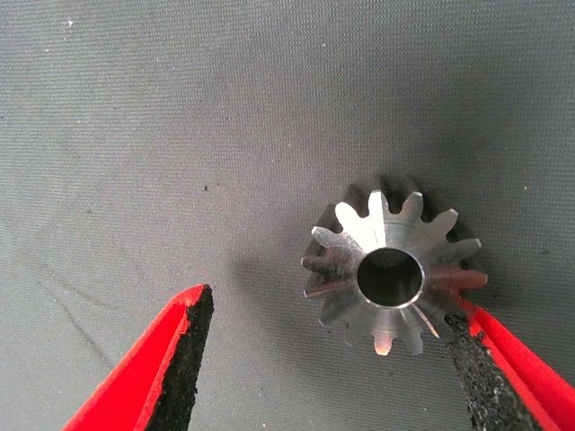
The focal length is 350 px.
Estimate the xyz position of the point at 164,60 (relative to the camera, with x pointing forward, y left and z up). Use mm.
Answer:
(101, 38, 46)

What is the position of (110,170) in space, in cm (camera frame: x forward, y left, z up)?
(11.6, 6.1, 1.6)

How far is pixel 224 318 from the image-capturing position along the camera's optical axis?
0.401 feet

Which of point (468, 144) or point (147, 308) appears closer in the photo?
point (468, 144)

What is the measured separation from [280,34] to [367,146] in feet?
0.12

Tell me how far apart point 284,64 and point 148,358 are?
0.08m

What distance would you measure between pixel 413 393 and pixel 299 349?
40 mm

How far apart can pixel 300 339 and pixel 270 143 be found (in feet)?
0.21

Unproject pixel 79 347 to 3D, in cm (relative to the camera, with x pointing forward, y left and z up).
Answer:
(14.3, 8.9, -5.3)

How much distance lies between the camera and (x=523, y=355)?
7.1 centimetres

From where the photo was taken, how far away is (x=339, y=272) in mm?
86

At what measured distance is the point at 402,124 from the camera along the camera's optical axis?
0.09 m

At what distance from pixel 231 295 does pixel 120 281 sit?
4.4 cm

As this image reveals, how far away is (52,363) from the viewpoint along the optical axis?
0.489 feet

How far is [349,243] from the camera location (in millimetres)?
83

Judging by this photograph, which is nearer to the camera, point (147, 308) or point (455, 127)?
point (455, 127)

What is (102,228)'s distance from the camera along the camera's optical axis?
0.12 metres

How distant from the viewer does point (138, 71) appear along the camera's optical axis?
0.342ft

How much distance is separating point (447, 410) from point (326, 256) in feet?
0.24

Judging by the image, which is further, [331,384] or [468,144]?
[331,384]

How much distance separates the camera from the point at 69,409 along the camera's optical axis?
6.10 inches
